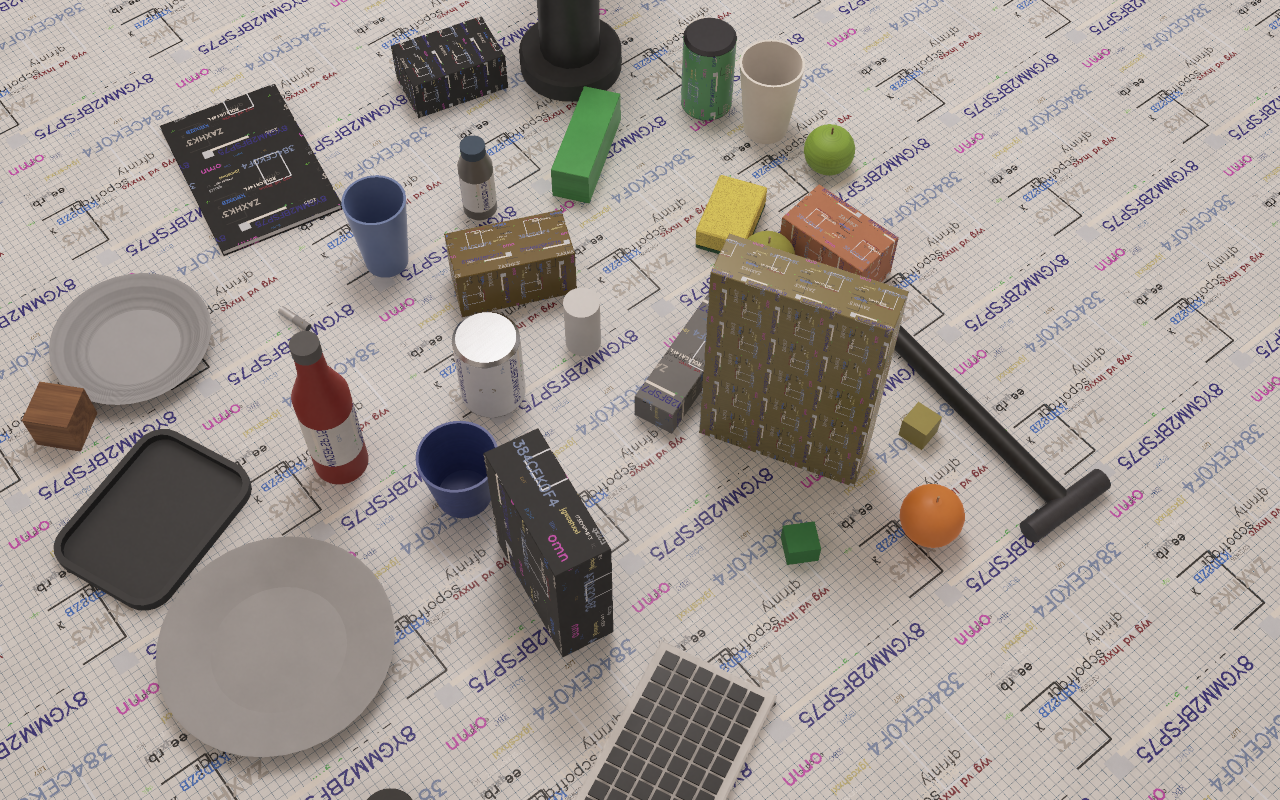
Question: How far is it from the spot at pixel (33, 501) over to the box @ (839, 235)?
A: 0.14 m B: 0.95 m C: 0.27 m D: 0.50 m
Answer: B

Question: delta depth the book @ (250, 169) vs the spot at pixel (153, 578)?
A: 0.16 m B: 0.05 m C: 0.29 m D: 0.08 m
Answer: C

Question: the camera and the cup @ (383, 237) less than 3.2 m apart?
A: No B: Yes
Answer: B

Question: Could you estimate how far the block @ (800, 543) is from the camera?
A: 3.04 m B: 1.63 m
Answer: B

